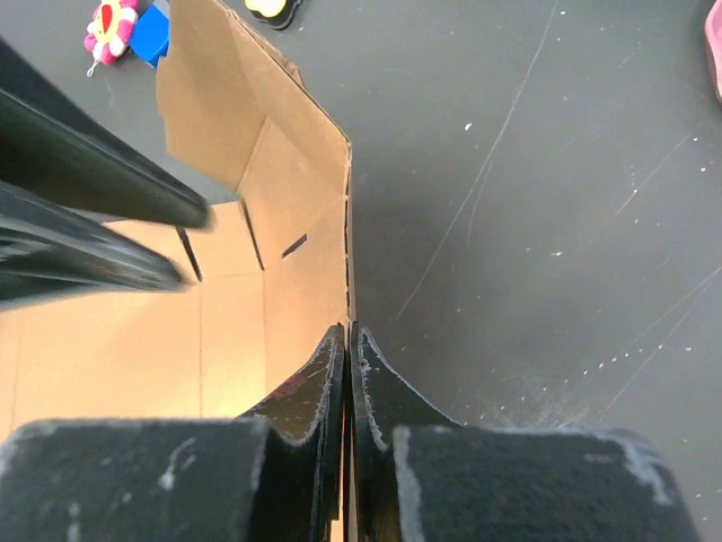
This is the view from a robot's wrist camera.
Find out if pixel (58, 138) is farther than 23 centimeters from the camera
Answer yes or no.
no

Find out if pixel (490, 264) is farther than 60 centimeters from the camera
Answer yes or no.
no

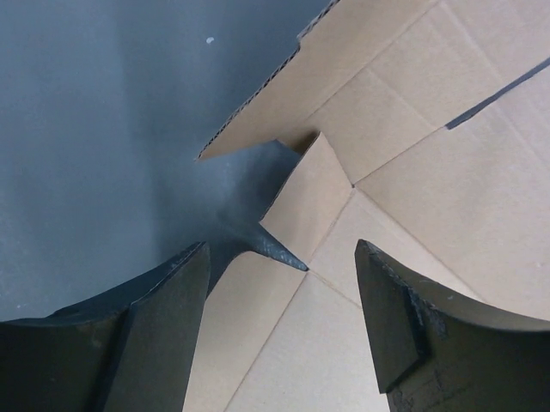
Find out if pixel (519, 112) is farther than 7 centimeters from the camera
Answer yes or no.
yes

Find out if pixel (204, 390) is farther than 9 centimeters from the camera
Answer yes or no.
yes

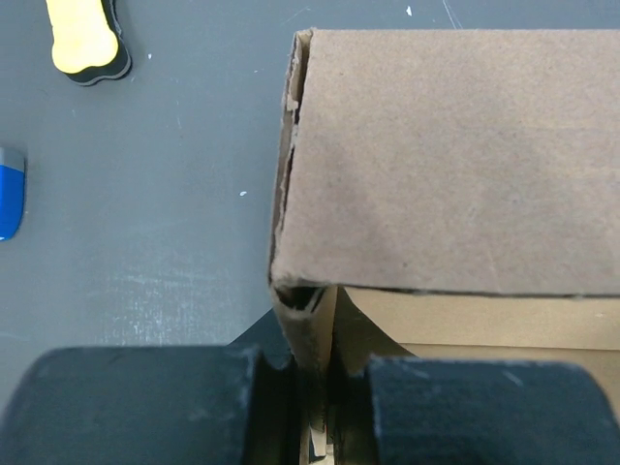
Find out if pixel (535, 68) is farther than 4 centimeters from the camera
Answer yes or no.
yes

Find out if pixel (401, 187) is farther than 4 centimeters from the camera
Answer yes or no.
yes

